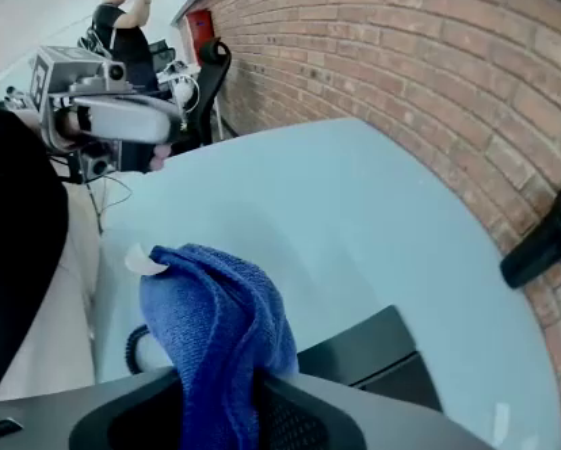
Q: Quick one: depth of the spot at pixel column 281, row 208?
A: 37.8 centimetres
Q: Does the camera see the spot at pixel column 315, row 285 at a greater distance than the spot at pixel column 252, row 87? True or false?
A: false
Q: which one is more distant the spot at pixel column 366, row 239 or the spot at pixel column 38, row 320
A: the spot at pixel column 366, row 239
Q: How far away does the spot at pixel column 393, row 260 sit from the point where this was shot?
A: 32.5 centimetres
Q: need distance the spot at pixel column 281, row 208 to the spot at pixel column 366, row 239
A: 15.4 centimetres
